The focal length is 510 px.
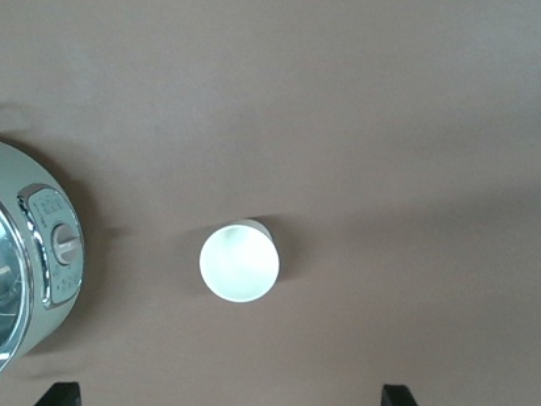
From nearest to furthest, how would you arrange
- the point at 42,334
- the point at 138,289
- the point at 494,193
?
the point at 42,334 < the point at 494,193 < the point at 138,289

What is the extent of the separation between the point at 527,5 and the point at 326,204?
0.285 m

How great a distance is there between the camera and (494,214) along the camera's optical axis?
555mm

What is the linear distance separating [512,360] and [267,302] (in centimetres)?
29.0

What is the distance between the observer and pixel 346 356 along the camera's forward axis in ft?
1.932

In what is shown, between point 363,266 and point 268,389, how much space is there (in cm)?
18.8

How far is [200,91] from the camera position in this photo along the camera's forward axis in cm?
54.8

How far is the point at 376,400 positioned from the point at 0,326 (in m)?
0.427

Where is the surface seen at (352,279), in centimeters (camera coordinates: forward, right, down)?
(57.4, 9.2, 8.6)

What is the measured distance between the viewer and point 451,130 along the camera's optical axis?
1.783ft

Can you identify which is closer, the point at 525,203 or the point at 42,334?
the point at 42,334

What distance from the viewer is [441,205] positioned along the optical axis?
0.556 m

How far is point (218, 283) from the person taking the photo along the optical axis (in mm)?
498

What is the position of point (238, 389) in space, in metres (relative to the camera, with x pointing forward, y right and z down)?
(0.602, -0.039, 0.224)

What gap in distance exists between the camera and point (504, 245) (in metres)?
0.560

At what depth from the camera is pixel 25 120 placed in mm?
560

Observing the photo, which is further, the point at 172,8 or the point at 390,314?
the point at 390,314

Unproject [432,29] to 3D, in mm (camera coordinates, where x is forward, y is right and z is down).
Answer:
(528, 166, -177)

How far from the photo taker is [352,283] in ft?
1.885

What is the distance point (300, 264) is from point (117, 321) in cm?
22.7

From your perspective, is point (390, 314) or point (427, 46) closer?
point (427, 46)

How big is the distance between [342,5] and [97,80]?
0.886 feet

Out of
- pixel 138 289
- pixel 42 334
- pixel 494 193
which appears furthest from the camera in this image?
pixel 138 289
